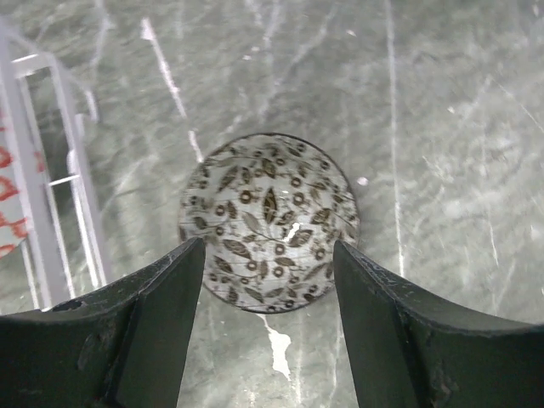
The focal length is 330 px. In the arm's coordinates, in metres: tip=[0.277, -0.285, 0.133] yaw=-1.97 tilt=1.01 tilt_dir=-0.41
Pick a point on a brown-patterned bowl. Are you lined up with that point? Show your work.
Brown-patterned bowl: pixel (269, 201)
Going straight down, the gripper lands at: (274, 250)
Offset right in the picture ≈ -0.005 m
Offset up in the picture ≈ 0.038 m
Picture right, in the arm's axes = (cos(yaw), sin(yaw)) = (cos(-1.97), sin(-1.97)) = (-0.389, -0.921)
Picture up, in the arm's axes = (-sin(yaw), cos(yaw)) = (0.921, -0.389)
Move = offset right · picture right + offset up · picture up = -0.005 · (-0.389, -0.921) + 0.038 · (0.921, -0.389) = (0.037, -0.010) m
Target = tip + move = (0.277, -0.285) + (0.037, -0.010) = (0.314, -0.295) m
Length of the move = √(0.037² + (-0.010)²) = 0.038 m
Lined up (within 0.02 m)? 0.038 ≥ 0.02, so no
